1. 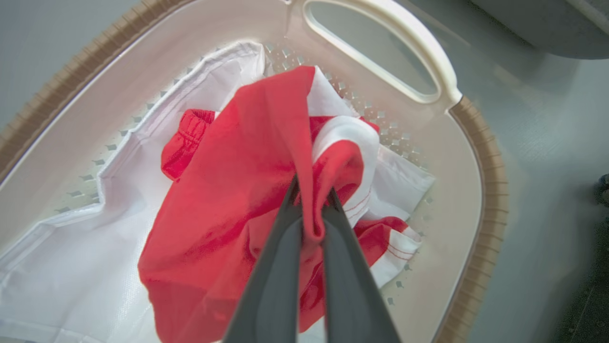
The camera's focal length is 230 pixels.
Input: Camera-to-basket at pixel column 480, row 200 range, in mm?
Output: 129 millimeters
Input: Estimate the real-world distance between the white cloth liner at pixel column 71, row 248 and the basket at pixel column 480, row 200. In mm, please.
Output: 267 millimeters
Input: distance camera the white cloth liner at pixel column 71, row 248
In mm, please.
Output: 153 millimeters
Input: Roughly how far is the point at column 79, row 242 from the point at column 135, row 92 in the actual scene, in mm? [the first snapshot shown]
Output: 114 millimeters
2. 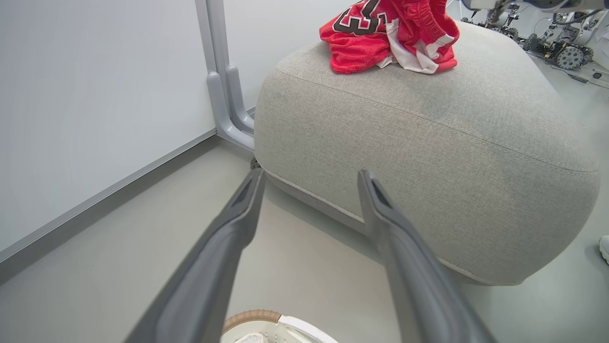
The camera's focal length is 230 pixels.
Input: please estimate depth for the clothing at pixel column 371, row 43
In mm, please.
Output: 359 millimeters
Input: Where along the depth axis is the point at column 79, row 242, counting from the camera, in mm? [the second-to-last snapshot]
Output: 157 millimeters
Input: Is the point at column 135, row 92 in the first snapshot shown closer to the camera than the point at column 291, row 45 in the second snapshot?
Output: yes
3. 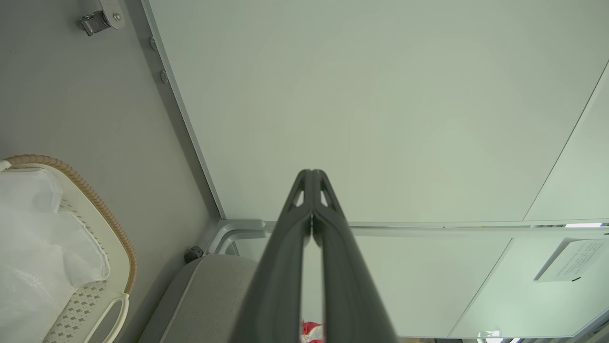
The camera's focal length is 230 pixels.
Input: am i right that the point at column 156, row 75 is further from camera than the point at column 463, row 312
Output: no
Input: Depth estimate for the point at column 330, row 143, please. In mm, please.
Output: 717 millimeters
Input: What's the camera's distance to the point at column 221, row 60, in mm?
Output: 608 millimeters
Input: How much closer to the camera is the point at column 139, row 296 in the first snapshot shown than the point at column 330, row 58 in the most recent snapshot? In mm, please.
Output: 404 millimeters
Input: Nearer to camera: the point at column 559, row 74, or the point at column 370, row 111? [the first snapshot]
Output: the point at column 370, row 111
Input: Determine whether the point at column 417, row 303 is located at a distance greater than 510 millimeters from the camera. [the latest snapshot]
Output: yes
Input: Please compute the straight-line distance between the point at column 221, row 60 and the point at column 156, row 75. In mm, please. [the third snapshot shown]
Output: 233 millimeters
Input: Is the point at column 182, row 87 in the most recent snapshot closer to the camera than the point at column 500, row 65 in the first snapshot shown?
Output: no
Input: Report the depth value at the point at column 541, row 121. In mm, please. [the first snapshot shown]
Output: 324 millimeters
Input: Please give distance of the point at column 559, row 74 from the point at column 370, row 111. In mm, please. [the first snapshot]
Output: 401 millimeters
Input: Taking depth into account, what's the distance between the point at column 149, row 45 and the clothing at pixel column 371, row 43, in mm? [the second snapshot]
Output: 425 millimeters
